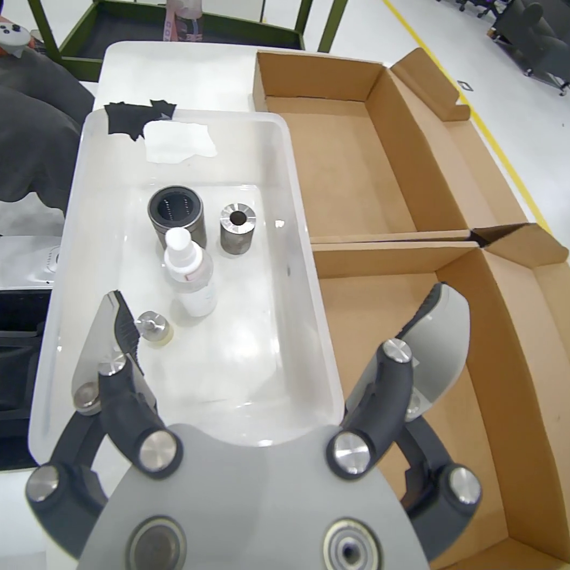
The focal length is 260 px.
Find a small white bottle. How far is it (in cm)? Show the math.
Location: (190, 266)
Opposite edges: (169, 276), (212, 265)
Span in the image = √((212 - 169)² + (276 - 265)²) = 44 px
Real span ≈ 3.3 cm
Depth = focal length × real span / span in the image = 260 × 3.3 / 44 = 19.5 cm
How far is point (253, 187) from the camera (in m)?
0.35
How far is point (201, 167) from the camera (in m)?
0.32
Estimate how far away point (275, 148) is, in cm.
28.7
